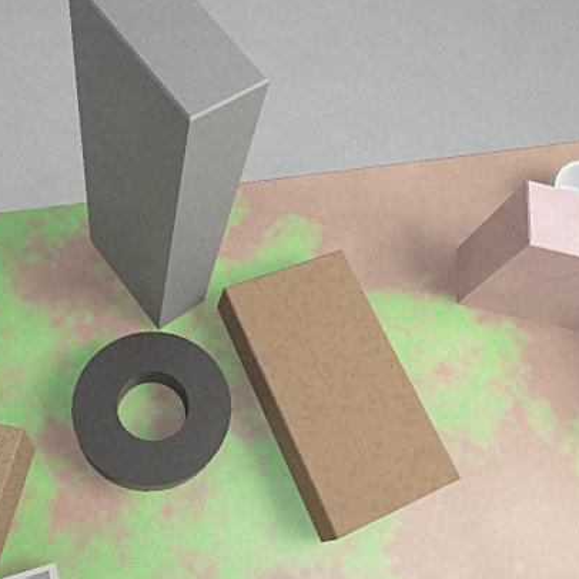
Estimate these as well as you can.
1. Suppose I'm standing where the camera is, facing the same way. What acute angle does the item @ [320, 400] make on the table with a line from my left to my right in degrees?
approx. 65°
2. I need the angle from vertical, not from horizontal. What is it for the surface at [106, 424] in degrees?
approx. 90°
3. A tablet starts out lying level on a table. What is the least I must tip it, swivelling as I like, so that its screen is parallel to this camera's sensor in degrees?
approx. 28°
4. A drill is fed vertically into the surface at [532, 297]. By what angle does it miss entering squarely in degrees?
approx. 90°
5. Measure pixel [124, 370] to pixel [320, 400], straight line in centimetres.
approx. 9.1 cm
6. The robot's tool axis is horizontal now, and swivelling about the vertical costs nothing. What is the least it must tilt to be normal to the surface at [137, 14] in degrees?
approx. 90°
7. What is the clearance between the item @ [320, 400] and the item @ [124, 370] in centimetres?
approx. 1.6 cm
